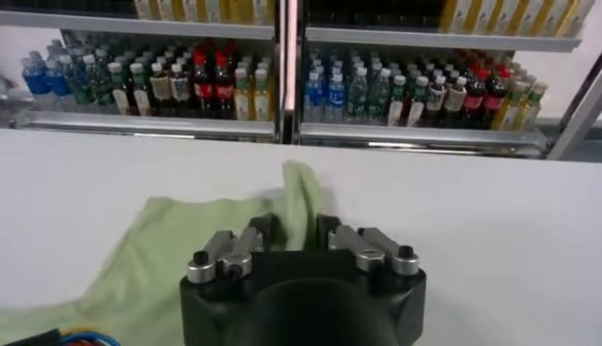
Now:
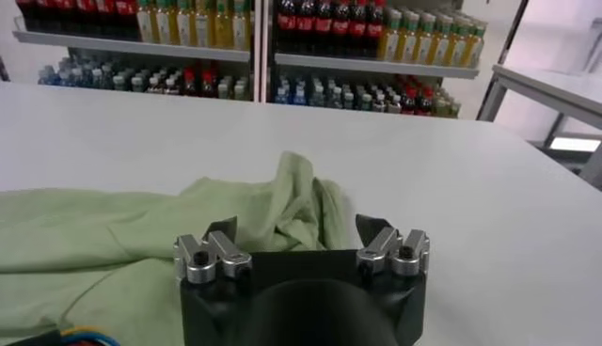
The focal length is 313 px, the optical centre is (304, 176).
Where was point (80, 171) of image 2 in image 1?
out of view
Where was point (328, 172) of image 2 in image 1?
out of view
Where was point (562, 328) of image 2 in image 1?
out of view
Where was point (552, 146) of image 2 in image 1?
out of view
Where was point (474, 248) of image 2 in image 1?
out of view
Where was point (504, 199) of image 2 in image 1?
out of view
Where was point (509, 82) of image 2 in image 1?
out of view
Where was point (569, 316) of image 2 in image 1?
out of view
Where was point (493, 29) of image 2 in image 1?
out of view
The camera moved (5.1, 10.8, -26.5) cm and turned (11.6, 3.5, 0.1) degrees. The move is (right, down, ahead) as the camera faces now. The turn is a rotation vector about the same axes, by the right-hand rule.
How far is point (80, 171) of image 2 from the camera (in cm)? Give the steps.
Same point in image 1: out of view, so can't triangulate
Estimated depth ≈ 32.4 cm
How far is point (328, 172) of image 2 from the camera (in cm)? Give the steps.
Same point in image 1: out of view, so can't triangulate
Estimated depth ≈ 37.0 cm
